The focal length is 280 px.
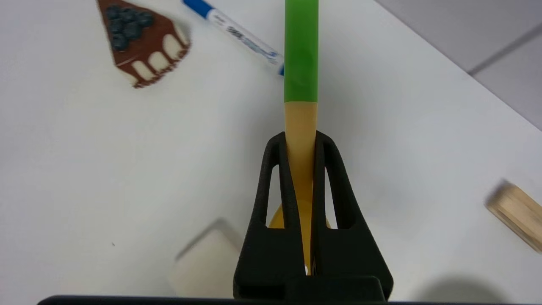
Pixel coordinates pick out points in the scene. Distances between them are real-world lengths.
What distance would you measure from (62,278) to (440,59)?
46.5 cm

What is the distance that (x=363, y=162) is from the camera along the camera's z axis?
297 mm

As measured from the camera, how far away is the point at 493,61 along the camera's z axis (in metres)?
0.285

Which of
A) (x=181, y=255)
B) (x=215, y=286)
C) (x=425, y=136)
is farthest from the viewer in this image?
(x=425, y=136)

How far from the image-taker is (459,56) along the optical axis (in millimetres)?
309

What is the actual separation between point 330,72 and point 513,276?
0.283 meters

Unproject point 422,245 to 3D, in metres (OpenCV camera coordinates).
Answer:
(0.153, 0.092, 0.280)

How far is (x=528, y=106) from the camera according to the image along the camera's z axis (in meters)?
0.295

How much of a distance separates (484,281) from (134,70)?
1.348 feet

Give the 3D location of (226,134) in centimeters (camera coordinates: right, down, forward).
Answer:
(-5.1, -2.3, 29.9)

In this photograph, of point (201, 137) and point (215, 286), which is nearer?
point (215, 286)

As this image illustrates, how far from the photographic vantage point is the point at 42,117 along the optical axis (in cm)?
29.2

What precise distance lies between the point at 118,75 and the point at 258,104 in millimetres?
161

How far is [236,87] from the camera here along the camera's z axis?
12.26 inches

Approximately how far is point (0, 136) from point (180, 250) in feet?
0.735

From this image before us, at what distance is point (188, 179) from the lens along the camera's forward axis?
0.942 ft

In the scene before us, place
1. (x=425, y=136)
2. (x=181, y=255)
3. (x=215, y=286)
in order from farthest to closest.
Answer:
1. (x=425, y=136)
2. (x=181, y=255)
3. (x=215, y=286)

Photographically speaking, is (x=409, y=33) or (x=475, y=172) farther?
(x=409, y=33)

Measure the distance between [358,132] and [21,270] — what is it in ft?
1.188

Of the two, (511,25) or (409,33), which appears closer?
(511,25)

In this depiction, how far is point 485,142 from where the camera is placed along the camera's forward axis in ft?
0.998

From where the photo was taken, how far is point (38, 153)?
284 mm

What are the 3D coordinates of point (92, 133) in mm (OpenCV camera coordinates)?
(-194, -25, 293)
